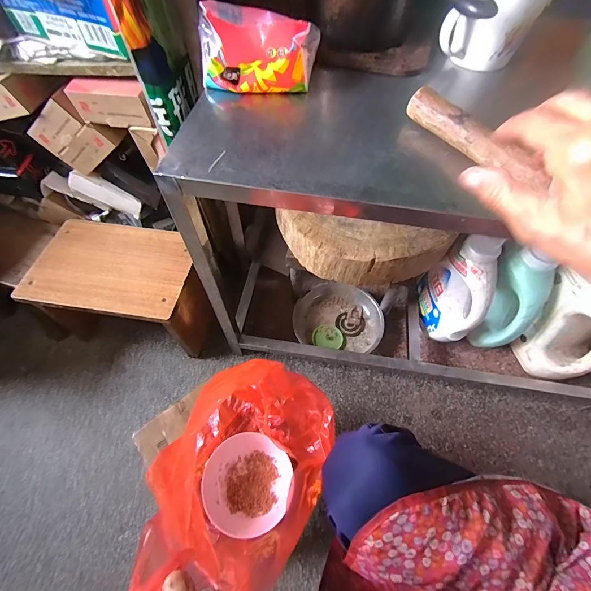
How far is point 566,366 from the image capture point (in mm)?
656

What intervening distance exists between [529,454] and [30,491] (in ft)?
3.26

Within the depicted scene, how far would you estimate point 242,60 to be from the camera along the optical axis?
39.4cm

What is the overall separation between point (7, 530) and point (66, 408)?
22.0 cm

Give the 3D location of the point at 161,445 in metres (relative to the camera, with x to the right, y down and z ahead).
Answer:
(-0.201, 0.225, 0.473)

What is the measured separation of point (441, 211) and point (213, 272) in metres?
0.30

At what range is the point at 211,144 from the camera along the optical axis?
0.34 m

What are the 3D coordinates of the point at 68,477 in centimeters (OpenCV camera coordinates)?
(-44.6, 35.7, 61.9)

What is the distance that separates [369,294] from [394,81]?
1.540 ft

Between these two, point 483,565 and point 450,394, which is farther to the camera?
point 450,394

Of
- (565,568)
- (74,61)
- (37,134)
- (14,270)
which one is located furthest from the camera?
(14,270)

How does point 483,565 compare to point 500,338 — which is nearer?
point 483,565

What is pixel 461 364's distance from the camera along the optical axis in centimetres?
74.9

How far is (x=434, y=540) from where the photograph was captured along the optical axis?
28.9 cm

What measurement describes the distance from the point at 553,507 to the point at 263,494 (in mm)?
359

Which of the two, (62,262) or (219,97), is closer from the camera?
(219,97)

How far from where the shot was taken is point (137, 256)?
0.62 meters

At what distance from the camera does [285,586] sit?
1.795 ft

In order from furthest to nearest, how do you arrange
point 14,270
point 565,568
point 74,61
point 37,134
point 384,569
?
point 14,270, point 37,134, point 74,61, point 565,568, point 384,569

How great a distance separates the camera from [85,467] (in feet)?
2.07

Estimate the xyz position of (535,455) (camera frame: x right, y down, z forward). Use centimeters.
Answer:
(49.3, 32.8, 65.0)

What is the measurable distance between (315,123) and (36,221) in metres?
0.71

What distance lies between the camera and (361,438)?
32.4cm
